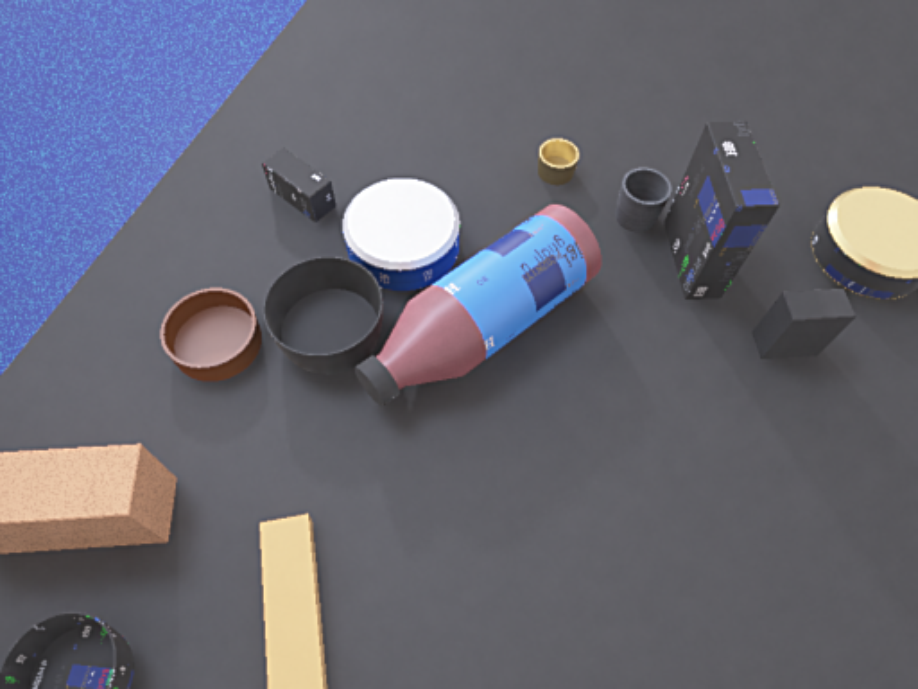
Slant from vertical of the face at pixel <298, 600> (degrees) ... 90
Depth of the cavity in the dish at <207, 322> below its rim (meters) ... 0.02
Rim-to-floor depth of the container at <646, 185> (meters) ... 0.03
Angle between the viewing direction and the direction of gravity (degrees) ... 30
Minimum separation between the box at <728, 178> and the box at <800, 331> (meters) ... 0.03
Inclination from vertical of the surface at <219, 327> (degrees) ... 90
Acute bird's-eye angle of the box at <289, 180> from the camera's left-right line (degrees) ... 41
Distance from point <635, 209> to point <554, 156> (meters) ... 0.10
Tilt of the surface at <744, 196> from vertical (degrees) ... 88
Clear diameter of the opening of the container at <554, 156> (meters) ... 0.03
